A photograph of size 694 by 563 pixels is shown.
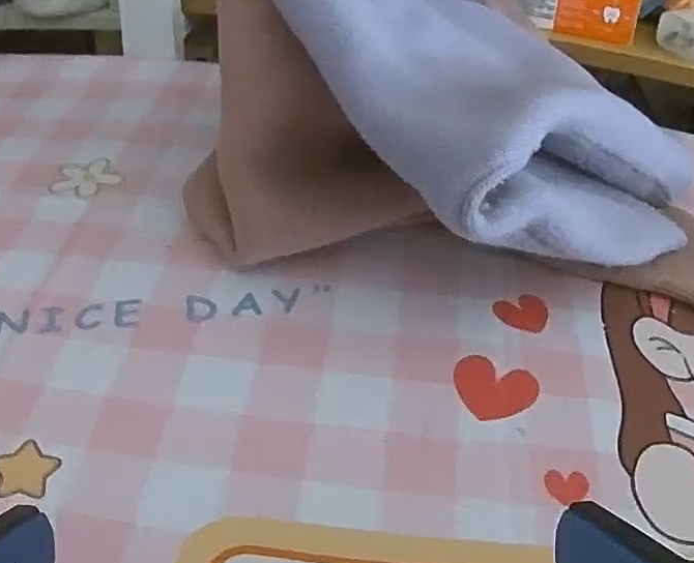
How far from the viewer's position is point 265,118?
31.9 cm

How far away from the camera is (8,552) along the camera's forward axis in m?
0.109

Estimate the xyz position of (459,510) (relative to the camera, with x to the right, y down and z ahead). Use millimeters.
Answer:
(38, 76, 250)

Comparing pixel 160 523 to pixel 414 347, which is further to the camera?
pixel 414 347

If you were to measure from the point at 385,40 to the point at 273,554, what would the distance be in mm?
196

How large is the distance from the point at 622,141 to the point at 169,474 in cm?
23.9

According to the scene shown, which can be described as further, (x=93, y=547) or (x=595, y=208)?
(x=595, y=208)

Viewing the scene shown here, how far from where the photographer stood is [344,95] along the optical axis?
277mm

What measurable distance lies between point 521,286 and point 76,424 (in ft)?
0.654

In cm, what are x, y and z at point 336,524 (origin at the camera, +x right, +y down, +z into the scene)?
(-0.3, 7.9, 24.3)

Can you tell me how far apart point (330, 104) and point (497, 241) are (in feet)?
0.332

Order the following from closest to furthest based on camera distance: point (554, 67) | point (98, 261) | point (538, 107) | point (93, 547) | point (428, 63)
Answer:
point (93, 547), point (538, 107), point (428, 63), point (98, 261), point (554, 67)

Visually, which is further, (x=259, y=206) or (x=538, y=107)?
(x=259, y=206)

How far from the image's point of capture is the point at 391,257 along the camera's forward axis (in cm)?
35.4

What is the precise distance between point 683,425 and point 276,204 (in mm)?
189

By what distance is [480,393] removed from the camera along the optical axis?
11.51 inches

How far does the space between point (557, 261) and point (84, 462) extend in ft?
0.736

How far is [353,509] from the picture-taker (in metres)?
0.248

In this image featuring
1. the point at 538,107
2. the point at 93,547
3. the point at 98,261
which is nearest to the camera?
the point at 93,547

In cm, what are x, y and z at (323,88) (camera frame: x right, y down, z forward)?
(-0.9, -8.1, 31.7)

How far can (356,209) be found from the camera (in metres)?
0.328

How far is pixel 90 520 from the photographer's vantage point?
23.6cm

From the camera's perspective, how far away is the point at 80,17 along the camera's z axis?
56.9 centimetres
